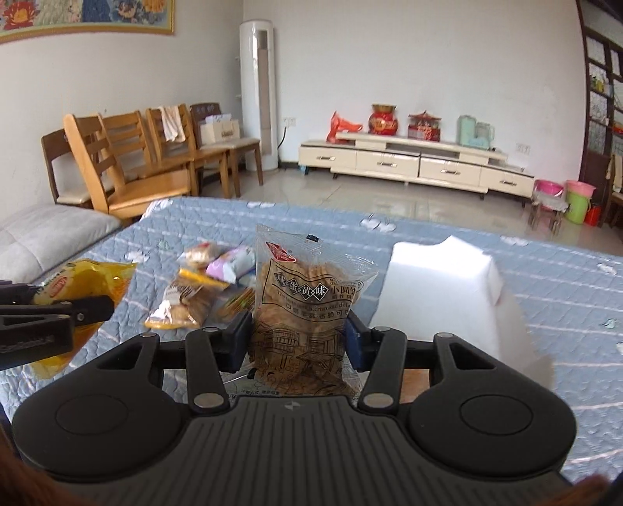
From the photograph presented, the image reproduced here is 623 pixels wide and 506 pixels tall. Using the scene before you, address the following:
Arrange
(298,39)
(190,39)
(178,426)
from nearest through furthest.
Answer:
(178,426) → (190,39) → (298,39)

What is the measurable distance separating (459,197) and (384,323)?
2.487 meters

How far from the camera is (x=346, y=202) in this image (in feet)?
7.343

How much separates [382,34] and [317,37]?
2.150ft

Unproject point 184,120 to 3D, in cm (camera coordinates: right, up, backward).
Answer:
(-93.9, 105.8, -212.9)

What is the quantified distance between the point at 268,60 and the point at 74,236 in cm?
263.5

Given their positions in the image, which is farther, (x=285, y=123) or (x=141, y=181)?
(x=285, y=123)

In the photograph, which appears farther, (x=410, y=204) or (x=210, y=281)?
(x=410, y=204)

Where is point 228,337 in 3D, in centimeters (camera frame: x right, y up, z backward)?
(-2.4, -3.2, -9.8)

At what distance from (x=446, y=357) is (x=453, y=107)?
2.893m

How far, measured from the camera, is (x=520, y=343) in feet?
0.704

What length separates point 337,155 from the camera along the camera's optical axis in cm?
264.4

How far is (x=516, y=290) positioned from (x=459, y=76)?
103.56 inches

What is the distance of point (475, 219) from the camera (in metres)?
1.927

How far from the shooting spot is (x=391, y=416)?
0.052 meters

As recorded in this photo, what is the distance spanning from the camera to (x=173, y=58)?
193.0 cm

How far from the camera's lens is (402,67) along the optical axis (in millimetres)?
2220

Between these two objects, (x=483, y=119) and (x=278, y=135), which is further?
(x=278, y=135)

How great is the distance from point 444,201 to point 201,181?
214.8 centimetres

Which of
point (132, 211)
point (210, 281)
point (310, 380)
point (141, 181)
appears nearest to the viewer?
point (310, 380)

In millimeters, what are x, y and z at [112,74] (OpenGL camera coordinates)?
(-1318, 1237, -1475)

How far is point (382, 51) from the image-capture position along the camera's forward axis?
2.217 metres

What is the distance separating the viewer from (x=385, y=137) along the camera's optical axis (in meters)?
2.418
